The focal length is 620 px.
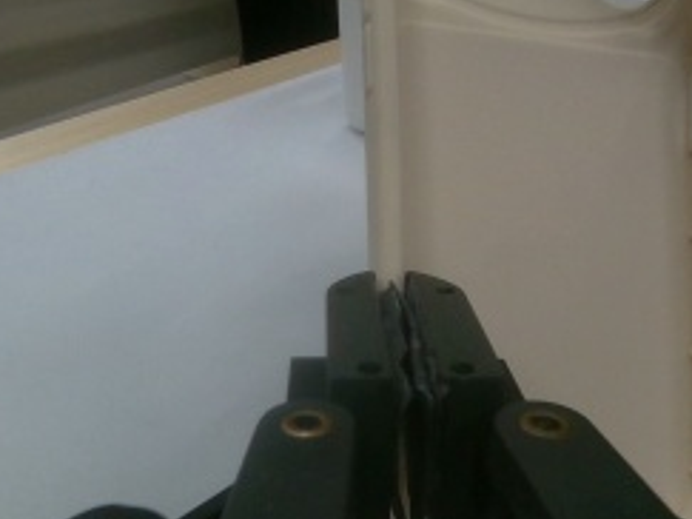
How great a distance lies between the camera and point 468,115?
0.129 m

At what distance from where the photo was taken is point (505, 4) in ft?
0.450

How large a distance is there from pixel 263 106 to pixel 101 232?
0.178m

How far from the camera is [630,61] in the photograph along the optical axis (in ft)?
0.468

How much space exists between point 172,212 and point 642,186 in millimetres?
261

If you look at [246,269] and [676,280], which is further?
[246,269]

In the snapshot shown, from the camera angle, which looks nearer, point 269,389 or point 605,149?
point 605,149

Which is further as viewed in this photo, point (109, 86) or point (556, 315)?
point (109, 86)

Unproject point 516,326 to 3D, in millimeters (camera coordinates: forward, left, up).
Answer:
(120, -33, -13)

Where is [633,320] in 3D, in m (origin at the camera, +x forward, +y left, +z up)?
(0.133, -0.062, -0.013)

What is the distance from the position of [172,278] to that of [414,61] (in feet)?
0.660

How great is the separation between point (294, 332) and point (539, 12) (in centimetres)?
16.8

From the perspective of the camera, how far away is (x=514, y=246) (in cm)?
12.5

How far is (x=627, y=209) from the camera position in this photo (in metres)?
0.136

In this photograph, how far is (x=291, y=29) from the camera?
1365 mm

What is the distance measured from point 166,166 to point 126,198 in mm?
41

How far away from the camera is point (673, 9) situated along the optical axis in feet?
0.460

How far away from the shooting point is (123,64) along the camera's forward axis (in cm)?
159.7

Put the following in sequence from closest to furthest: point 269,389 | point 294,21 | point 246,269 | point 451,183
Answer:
point 451,183, point 269,389, point 246,269, point 294,21

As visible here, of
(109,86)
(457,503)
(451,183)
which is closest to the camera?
(457,503)

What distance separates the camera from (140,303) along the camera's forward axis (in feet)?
0.920

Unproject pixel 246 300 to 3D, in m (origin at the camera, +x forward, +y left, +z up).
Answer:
(0.284, 0.046, -0.019)

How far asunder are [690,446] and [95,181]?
0.335m
